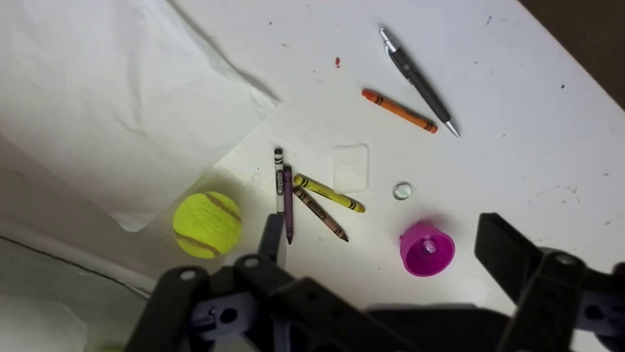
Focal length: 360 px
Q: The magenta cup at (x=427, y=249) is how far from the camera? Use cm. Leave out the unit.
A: 40.9
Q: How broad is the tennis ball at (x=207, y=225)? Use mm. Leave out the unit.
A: 59
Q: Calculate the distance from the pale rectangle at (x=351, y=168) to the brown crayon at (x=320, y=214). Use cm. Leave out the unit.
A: 5.9
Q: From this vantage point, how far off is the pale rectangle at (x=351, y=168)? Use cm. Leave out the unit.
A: 36.9
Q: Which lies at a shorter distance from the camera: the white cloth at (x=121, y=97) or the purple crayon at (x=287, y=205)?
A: white cloth
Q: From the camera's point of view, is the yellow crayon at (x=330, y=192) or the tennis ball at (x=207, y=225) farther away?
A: yellow crayon
